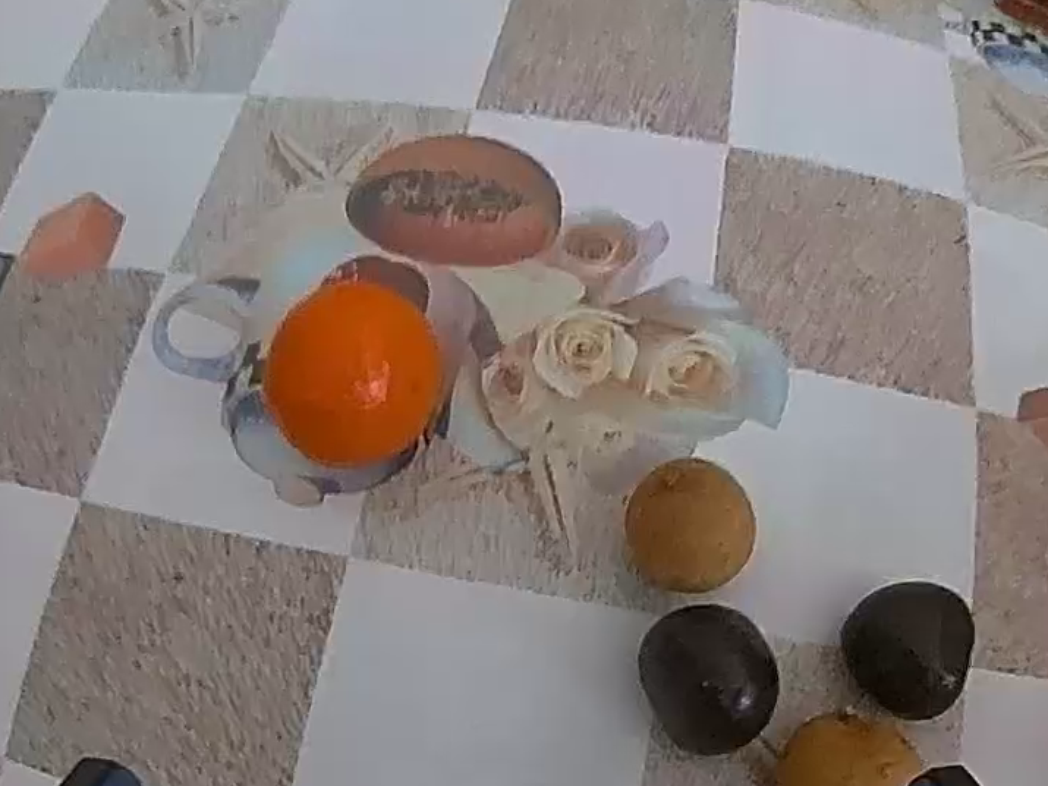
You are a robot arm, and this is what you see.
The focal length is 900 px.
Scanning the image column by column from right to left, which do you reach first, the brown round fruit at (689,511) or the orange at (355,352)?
the brown round fruit
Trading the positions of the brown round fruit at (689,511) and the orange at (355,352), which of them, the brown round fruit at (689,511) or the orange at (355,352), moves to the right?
the orange
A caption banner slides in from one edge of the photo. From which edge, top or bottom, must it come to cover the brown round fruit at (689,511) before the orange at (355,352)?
bottom
